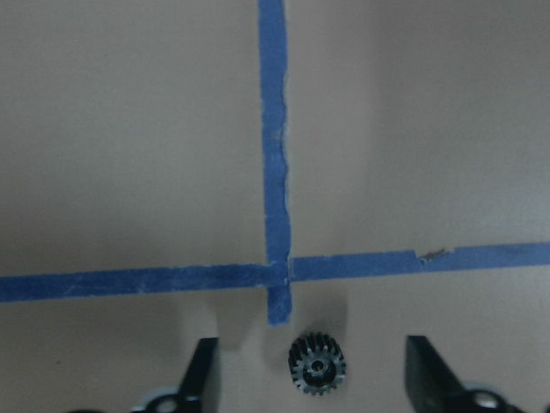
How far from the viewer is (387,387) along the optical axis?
0.571ft

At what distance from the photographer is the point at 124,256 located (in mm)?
154

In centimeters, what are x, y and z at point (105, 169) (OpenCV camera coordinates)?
(-6.1, -1.3, 14.7)

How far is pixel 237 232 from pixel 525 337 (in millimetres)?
133

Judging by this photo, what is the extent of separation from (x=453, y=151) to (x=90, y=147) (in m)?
0.14

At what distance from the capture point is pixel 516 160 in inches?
6.28

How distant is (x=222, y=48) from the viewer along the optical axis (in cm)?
14.3

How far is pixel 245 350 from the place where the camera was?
0.542 ft

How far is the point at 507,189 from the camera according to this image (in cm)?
16.2

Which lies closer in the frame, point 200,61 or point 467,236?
point 200,61

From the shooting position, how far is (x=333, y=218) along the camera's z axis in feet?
0.52

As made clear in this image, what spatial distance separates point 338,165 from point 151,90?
0.07m

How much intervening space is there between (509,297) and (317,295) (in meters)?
0.08

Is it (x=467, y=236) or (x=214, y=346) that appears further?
(x=467, y=236)

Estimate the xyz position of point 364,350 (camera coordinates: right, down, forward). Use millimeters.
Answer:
(37, 60, 170)

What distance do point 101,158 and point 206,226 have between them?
4.4 cm

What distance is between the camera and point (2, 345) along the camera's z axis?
15.6 cm

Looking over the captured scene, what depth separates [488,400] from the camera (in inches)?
4.11

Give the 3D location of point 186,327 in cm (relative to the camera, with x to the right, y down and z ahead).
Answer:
(-3.5, 4.8, 16.1)

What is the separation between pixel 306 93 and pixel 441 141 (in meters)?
0.06

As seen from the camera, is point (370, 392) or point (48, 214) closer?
point (48, 214)
